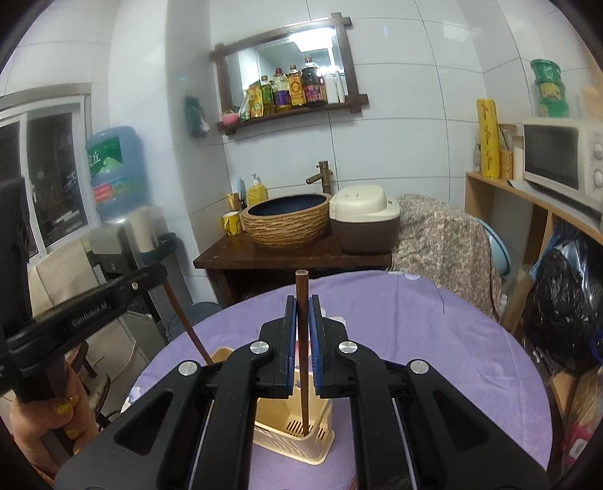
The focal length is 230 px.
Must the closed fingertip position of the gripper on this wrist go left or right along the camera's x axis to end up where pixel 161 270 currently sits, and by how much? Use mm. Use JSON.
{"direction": "left", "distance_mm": 116}

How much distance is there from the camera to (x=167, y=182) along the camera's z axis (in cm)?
86.9

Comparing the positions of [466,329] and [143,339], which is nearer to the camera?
[466,329]

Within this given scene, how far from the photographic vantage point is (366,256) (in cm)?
74.2

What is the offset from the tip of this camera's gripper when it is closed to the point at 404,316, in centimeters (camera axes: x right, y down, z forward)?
(21.4, 11.6, 30.3)

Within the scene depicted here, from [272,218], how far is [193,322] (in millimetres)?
599

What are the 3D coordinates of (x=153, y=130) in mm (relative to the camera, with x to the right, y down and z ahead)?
(-656, -498, 780)

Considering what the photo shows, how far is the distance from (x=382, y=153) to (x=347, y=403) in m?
1.053

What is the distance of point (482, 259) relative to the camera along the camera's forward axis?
2.118 ft

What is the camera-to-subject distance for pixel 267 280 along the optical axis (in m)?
1.209

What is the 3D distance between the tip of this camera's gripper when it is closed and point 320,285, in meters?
0.449

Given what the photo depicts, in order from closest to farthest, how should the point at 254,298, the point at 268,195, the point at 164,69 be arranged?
the point at 254,298 < the point at 164,69 < the point at 268,195

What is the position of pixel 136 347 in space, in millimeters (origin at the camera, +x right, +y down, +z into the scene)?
(-945, 595, 978)

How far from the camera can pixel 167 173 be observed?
2.802 ft

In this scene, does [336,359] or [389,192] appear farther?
[389,192]

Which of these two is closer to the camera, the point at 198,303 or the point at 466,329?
the point at 466,329

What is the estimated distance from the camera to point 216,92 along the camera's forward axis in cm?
104.6

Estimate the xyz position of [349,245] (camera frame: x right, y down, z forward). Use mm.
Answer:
(156, 6, 741)

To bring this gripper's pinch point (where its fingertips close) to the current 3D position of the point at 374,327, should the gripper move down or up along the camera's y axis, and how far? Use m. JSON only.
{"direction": "down", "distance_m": 0.133}

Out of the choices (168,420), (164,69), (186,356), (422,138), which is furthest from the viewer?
(422,138)

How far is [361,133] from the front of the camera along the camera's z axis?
100.4 centimetres

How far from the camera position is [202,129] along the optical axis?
0.891 metres

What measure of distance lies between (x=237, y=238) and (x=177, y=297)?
0.433m

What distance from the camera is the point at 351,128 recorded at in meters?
1.006

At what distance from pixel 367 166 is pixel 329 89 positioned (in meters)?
0.416

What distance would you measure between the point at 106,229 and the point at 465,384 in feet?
3.903

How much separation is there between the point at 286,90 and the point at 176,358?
3.639ft
